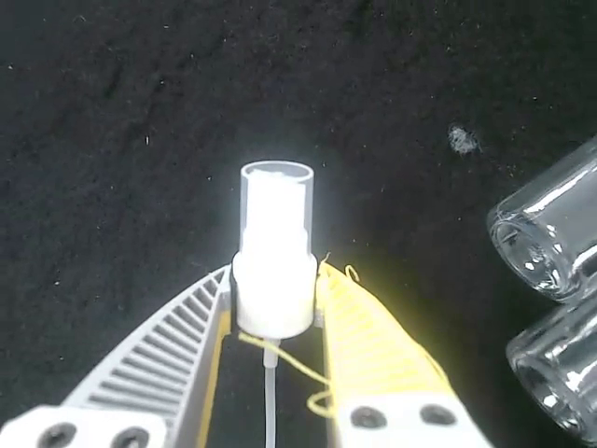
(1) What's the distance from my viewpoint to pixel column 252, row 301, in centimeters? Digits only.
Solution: 12.0
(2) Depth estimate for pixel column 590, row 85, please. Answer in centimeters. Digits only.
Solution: 17.8
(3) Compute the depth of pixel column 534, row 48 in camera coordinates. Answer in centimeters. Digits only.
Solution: 18.2
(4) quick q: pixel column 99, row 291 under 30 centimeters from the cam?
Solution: yep
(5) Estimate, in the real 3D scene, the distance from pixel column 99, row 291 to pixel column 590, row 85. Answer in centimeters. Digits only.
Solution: 22.7
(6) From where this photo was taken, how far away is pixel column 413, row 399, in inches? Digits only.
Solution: 3.1
